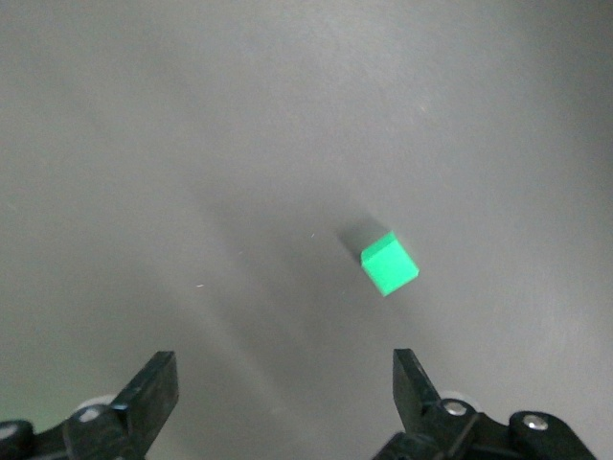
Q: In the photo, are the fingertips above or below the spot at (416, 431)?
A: above
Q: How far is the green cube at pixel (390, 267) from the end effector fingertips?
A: around 17.0cm
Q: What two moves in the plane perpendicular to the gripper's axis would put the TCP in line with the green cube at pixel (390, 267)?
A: 7.8cm to the right / 2.1cm up
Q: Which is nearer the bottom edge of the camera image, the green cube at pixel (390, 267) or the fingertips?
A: the fingertips
